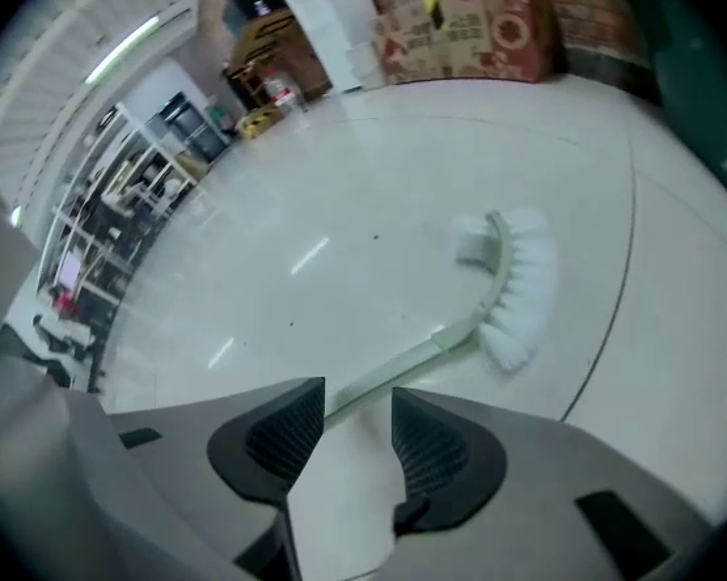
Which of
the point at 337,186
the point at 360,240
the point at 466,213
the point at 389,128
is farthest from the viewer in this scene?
the point at 389,128

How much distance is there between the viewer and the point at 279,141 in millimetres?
769

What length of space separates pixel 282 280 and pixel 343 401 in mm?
162

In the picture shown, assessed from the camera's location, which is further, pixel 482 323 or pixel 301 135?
pixel 301 135

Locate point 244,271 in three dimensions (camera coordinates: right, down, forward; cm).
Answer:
(-19.1, -3.0, 28.9)

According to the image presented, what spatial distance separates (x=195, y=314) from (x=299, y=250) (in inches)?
10.09

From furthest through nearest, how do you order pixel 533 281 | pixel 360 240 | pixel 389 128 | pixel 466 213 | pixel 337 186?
pixel 389 128
pixel 337 186
pixel 360 240
pixel 466 213
pixel 533 281

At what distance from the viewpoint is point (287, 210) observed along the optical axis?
328 millimetres

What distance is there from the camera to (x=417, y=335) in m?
0.141

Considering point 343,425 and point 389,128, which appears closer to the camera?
point 343,425

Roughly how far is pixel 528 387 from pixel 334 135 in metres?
0.646

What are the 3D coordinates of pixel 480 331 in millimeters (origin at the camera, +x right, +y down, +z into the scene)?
(77, 28, 119)

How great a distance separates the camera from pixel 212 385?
8.00 inches

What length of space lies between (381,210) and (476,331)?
0.557 feet

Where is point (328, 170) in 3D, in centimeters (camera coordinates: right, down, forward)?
(-6.9, -23.2, 34.6)

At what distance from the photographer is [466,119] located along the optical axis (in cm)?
26.8

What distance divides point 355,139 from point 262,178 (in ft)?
1.061

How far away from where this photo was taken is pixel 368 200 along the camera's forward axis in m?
0.244

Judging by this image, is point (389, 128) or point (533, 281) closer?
point (533, 281)

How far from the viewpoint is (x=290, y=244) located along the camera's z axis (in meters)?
0.267

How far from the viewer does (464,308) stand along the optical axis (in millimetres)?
136

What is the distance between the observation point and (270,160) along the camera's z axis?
2.024ft

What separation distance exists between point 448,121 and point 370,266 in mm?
348
